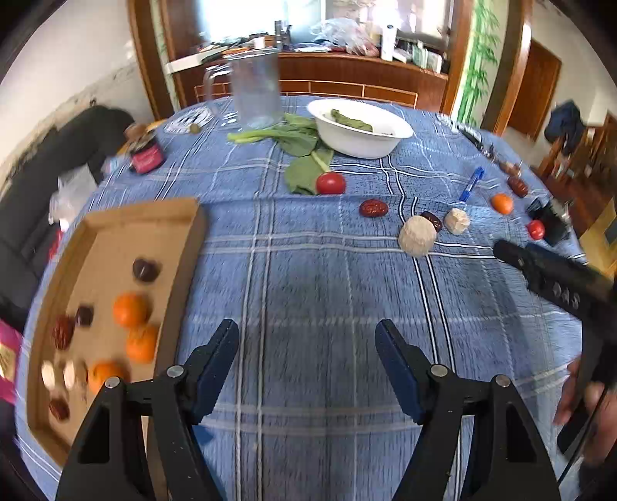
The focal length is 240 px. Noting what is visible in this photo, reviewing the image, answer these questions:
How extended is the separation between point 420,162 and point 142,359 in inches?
16.04

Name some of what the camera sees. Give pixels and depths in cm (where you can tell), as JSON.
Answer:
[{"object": "tomato", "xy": [331, 183], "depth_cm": 24.2}, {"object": "small jar", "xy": [145, 158], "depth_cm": 29.1}, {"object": "clear jug", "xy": [257, 91]}, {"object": "cardboard tray", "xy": [104, 239], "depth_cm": 23.1}, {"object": "red date", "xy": [373, 208], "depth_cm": 23.2}, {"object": "black sofa", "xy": [42, 162]}]

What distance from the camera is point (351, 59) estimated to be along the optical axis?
0.585 m

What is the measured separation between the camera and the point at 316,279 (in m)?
0.200

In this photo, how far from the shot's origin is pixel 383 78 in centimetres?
62.4

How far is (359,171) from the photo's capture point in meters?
0.286

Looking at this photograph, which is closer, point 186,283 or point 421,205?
point 186,283

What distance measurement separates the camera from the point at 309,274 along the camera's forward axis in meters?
0.203

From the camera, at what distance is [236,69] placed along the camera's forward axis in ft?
0.825

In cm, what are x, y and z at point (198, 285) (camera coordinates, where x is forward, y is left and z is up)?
(19.9, 9.9, -2.4)

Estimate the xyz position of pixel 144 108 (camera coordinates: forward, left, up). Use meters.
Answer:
(0.951, 0.978, 0.911)

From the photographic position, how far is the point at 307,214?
0.797 feet

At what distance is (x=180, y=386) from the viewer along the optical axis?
65mm

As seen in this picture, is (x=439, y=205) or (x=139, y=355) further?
(x=439, y=205)

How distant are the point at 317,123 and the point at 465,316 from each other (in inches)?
11.44

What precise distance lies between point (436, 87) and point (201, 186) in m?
0.867

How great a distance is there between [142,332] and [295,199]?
19.3 centimetres

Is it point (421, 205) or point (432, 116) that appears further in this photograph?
point (432, 116)
